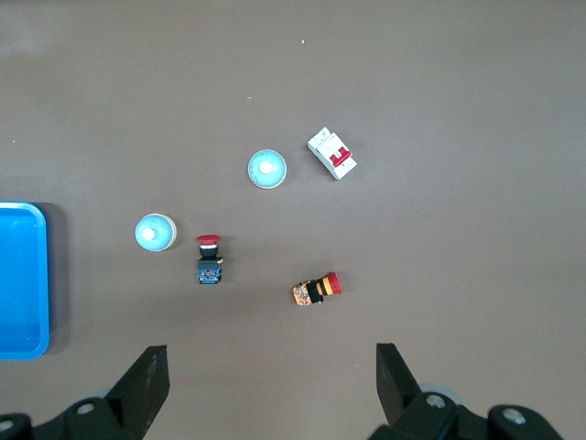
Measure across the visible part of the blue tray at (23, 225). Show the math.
Real size: about 26.0 cm
Opposite edges: (24, 203), (24, 359)
Apparent size = 359 - 203 = 156 px
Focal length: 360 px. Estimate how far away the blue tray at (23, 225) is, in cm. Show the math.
Depth = focal length * real size / apparent size = 360 * 26.0 / 156 = 60.0 cm
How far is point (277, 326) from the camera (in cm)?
61.5
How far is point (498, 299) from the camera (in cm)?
61.2
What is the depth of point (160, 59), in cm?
58.7
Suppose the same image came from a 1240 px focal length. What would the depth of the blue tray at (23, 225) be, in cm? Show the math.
Depth = focal length * real size / apparent size = 1240 * 26.0 / 156 = 206.7 cm
